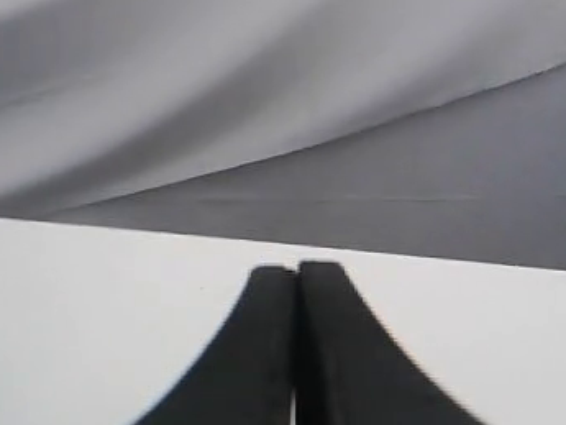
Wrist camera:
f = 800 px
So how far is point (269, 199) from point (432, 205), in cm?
24.1 centimeters
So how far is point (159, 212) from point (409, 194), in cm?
37.2 centimeters
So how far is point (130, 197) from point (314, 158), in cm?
27.9 centimeters
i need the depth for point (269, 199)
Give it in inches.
47.2 inches
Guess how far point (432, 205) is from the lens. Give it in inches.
47.2 inches
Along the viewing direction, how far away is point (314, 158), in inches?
45.9 inches
